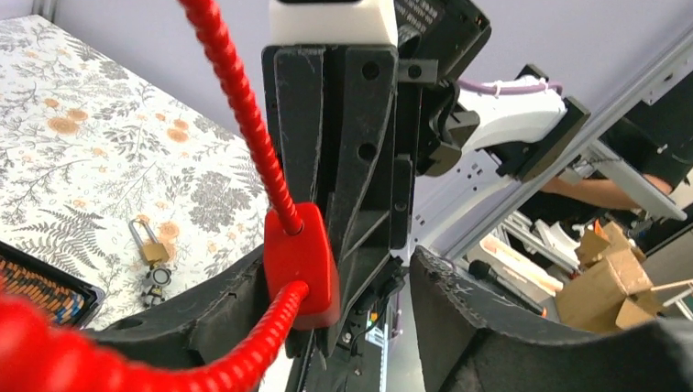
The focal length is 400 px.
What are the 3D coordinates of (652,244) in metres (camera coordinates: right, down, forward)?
(3.345, 0.526, 4.261)

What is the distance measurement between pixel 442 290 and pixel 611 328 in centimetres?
344.1

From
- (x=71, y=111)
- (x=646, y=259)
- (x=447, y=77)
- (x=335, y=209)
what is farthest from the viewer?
(x=646, y=259)

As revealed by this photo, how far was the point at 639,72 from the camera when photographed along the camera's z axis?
0.727 m

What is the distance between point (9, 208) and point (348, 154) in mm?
517

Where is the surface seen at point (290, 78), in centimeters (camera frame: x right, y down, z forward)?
(-2.4, -4.9, 16.5)

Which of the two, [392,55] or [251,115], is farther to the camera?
[392,55]

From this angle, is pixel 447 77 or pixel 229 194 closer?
pixel 447 77

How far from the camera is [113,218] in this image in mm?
544

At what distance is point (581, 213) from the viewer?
4.508 feet

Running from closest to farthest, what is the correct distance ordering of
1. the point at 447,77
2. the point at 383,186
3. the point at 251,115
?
the point at 251,115
the point at 383,186
the point at 447,77

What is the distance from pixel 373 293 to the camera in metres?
0.605

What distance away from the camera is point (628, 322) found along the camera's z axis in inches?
106.16

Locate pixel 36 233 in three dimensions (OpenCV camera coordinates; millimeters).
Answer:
(-376, 45, 471)

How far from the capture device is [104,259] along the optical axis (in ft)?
1.622

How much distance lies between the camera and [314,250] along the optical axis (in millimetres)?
114

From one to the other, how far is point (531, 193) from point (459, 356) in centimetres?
84.3

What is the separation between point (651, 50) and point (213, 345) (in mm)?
902

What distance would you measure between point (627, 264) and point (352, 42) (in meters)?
3.467

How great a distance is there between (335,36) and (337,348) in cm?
51.5

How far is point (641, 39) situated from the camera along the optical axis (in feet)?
2.298

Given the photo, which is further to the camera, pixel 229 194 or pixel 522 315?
pixel 229 194

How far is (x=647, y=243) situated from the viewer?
4310mm
